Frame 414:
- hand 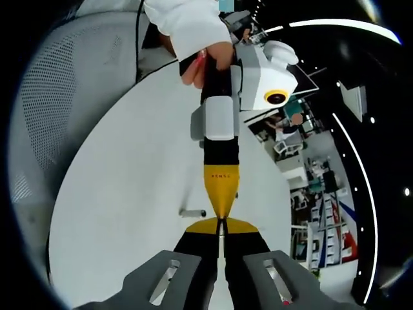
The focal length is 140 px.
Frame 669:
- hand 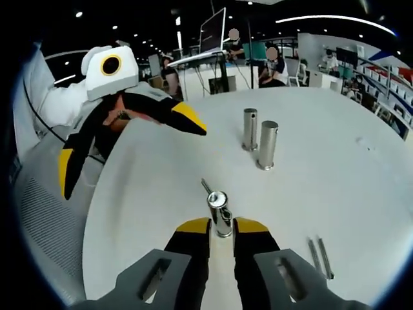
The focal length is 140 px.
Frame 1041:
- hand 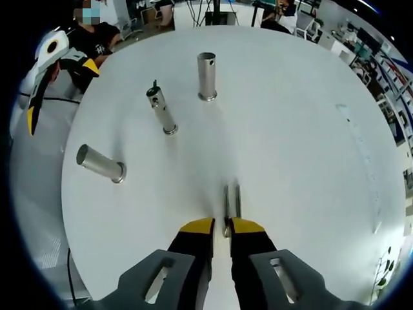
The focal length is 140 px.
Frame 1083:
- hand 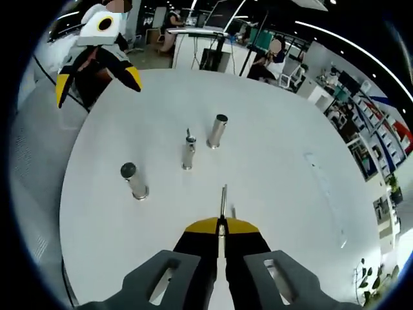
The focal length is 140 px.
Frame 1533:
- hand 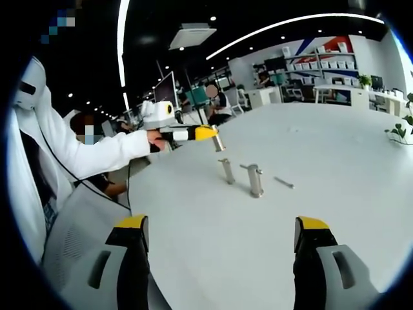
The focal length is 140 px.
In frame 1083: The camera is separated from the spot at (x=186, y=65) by 158.6 cm.
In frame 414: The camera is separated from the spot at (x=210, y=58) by 11.8 cm.
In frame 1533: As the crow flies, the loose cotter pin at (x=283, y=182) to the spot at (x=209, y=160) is 25.9 cm.
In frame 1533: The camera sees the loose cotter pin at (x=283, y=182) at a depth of 25.8 cm.
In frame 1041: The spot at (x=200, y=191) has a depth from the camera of 13.1 cm.
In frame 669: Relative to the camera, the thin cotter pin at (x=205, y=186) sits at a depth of 16.6 cm.
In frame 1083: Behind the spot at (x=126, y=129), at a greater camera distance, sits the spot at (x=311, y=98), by 214.8 cm.
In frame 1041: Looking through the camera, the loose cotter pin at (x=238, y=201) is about 12.6 cm away.
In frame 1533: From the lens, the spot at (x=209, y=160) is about 45.5 cm away.
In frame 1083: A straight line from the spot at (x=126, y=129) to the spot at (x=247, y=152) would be 25.1 cm long.
